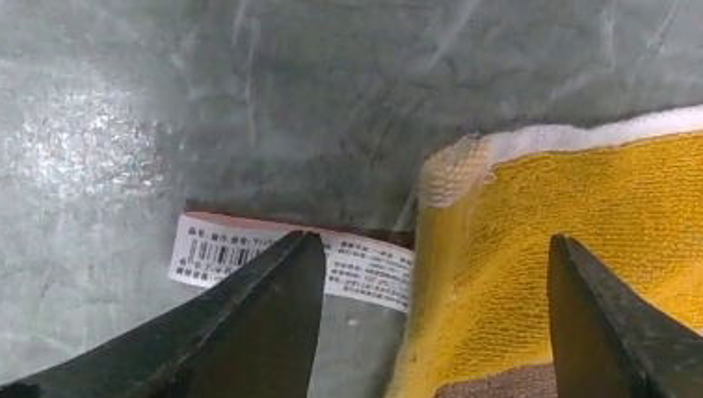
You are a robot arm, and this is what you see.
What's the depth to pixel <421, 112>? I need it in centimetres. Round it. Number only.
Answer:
15
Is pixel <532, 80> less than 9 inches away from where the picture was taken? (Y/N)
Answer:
Y
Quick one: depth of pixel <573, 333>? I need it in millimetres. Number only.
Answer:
112
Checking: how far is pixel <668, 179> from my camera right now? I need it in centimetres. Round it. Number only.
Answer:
16
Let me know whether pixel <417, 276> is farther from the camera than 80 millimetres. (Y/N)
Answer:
Y
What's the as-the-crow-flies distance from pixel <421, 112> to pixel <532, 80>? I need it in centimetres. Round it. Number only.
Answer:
2
